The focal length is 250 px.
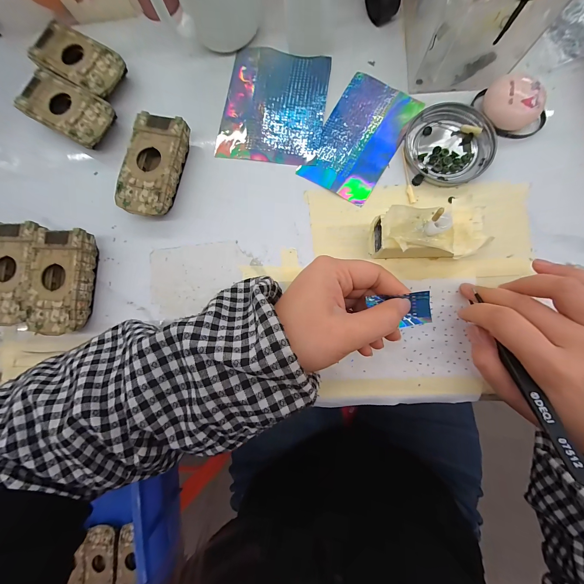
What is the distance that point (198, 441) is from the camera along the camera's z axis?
6.25 inches

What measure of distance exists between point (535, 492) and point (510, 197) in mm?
261

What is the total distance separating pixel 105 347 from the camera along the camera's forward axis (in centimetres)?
19.5

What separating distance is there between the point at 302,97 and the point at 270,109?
3.6 centimetres

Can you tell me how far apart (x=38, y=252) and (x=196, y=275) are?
14.5 centimetres

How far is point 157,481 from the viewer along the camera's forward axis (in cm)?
41.2

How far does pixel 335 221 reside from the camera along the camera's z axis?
0.791ft

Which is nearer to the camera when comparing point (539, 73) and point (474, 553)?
point (539, 73)

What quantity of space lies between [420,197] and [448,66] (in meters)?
0.124

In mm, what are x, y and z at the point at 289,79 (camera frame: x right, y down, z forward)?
(-3, -223, 261)

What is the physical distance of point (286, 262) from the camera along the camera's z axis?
0.789ft

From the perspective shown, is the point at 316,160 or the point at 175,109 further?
the point at 175,109

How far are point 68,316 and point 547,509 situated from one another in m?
0.441

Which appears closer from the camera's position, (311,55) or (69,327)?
(69,327)

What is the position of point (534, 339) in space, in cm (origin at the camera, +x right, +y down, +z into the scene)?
(15.1, 3.0, 15.5)

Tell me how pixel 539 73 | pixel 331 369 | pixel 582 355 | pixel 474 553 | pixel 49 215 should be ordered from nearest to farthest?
pixel 582 355 < pixel 331 369 < pixel 539 73 < pixel 474 553 < pixel 49 215

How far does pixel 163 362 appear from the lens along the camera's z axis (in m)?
0.156

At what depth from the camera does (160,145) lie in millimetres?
234

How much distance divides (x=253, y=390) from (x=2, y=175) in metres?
0.569

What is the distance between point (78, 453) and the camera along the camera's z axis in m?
0.161

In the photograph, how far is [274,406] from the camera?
14.9 centimetres

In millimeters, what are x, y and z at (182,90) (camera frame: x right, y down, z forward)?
(-131, -240, 296)

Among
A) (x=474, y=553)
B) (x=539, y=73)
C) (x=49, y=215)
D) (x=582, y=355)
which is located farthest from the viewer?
(x=49, y=215)
